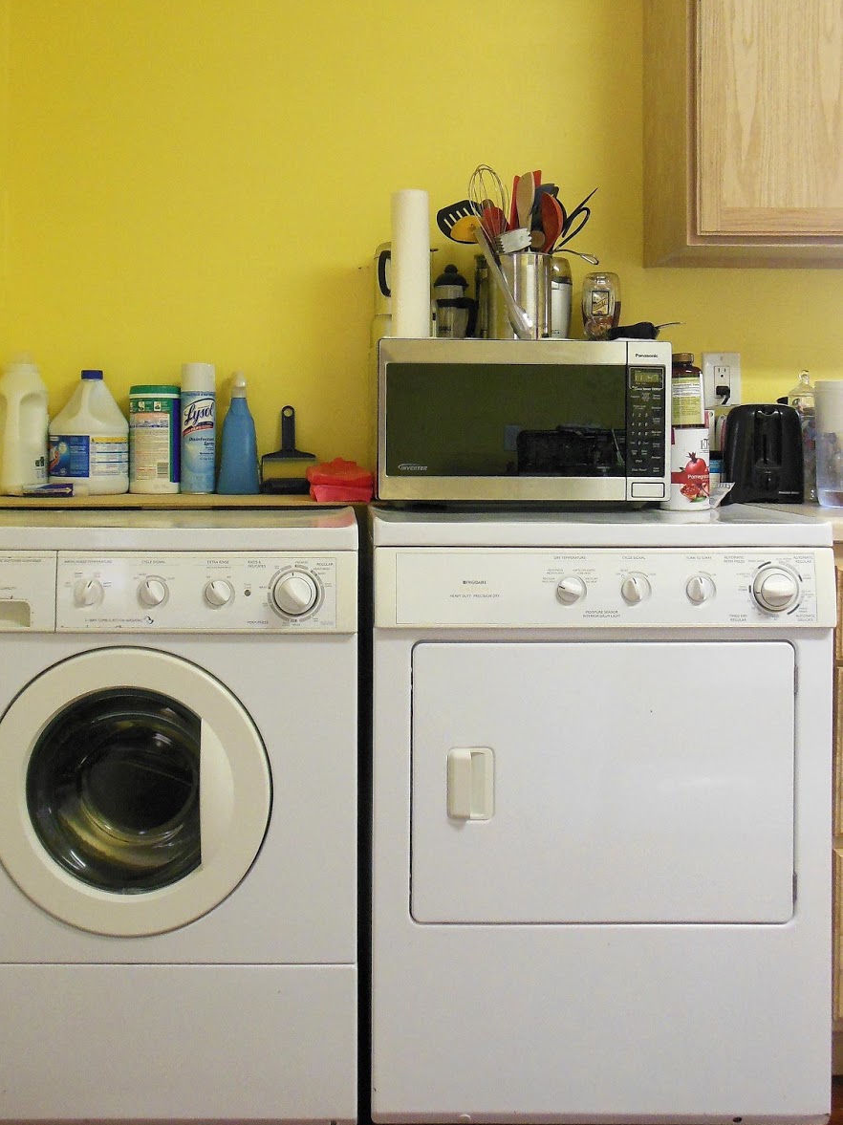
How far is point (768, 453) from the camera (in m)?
1.917
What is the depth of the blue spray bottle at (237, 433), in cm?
200.4
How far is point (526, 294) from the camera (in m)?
1.800
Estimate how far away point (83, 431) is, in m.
1.980
